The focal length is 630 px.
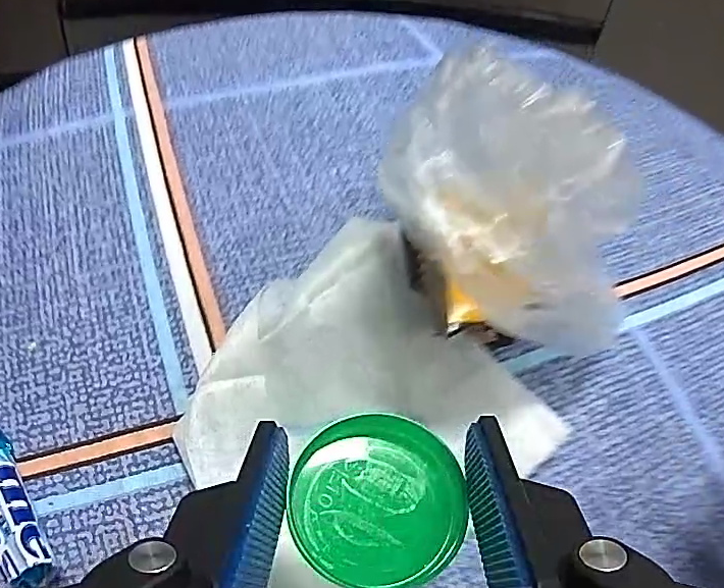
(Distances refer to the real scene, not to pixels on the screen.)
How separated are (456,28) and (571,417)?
9.31 inches

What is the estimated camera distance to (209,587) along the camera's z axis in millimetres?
76

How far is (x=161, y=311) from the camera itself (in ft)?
0.682

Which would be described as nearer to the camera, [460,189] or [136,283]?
[460,189]

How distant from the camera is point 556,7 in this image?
68.0cm

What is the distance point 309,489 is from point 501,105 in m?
0.099

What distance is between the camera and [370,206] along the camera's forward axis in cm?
24.6

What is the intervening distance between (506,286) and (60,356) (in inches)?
5.70

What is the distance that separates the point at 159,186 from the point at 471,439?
0.176 meters

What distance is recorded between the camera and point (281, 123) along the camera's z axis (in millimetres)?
269

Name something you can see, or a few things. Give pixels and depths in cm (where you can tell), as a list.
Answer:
- round green lid (375,503): 11.8 cm
- white paper napkin (332,360): 18.6 cm
- crumpled clear plastic bag (506,208)

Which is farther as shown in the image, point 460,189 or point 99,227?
point 99,227

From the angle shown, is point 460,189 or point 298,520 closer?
point 298,520

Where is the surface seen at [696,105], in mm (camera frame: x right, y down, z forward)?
(494, -280, 802)

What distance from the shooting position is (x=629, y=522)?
18.1cm

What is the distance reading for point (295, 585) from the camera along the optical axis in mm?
153

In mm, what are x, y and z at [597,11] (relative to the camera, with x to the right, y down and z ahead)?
(289, -351, 681)

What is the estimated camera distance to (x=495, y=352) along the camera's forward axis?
0.697ft
